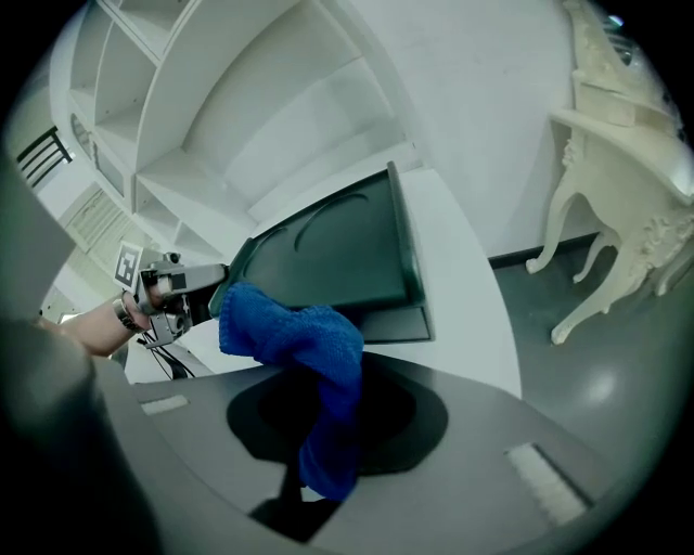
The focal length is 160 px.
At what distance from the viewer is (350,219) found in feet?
0.450

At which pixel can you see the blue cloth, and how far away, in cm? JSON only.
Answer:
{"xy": [298, 336], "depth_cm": 7.7}

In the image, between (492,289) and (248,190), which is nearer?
(492,289)

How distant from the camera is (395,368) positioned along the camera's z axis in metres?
0.073

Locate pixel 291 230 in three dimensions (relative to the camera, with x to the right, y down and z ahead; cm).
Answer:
(-6.5, -5.3, 18.8)

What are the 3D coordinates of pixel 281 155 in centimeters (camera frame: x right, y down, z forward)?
(-22.3, -41.6, 47.8)

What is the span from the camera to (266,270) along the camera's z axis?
162 millimetres

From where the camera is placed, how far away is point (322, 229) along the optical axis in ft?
0.487

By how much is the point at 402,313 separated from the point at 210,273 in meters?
0.230

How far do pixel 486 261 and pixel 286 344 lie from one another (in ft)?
0.552

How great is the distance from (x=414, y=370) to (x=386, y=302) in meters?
0.037

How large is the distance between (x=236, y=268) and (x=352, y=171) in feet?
1.201

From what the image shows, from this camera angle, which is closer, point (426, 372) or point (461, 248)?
point (426, 372)

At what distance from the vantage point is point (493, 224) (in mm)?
557

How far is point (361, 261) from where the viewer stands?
11.0cm

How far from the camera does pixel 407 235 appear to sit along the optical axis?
0.250ft

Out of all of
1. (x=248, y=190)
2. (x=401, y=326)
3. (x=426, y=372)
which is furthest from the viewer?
(x=248, y=190)

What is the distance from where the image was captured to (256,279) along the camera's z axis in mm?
164
